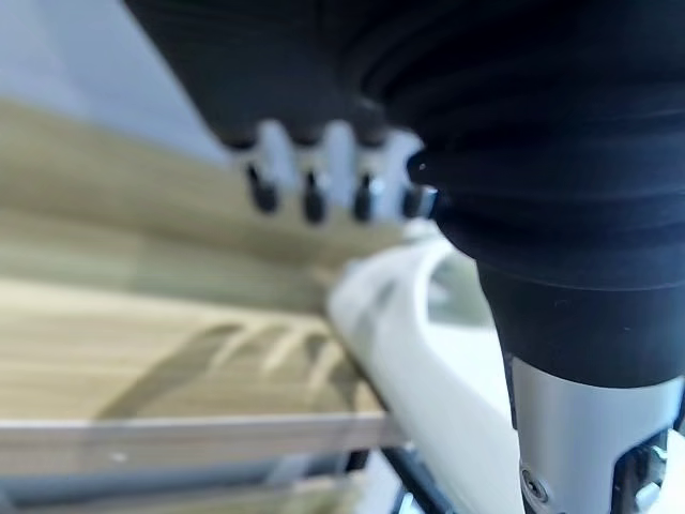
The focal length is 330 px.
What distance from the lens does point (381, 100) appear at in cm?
7.2

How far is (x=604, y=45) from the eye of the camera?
47 millimetres

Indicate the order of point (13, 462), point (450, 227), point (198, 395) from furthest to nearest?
point (198, 395) > point (13, 462) > point (450, 227)

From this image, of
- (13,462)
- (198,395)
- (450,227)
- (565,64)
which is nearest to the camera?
(565,64)

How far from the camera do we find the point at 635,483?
0.294 ft

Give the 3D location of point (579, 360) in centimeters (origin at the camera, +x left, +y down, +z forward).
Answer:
(-5.4, 2.0, 8.0)

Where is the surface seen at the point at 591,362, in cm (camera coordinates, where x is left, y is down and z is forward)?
(-5.6, 2.0, 7.9)

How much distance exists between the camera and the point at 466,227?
0.074m

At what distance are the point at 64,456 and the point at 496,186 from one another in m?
0.153

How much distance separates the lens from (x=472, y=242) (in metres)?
0.073

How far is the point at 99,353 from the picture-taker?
14.9 cm

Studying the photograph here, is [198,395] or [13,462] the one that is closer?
[13,462]

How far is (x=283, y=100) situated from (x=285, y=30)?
0.92 inches

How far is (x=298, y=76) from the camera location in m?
0.082

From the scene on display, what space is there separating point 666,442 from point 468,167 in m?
0.091

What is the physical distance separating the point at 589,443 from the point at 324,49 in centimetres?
11.6

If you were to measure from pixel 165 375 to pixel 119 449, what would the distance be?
36 mm

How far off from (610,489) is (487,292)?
65 millimetres

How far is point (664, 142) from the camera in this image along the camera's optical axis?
0.050 m

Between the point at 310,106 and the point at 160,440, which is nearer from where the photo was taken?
the point at 310,106

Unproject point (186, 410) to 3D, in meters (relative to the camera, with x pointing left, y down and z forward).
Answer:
(0.066, 0.054, 0.135)

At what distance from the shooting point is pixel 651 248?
0.058 m

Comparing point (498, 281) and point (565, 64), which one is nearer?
point (565, 64)
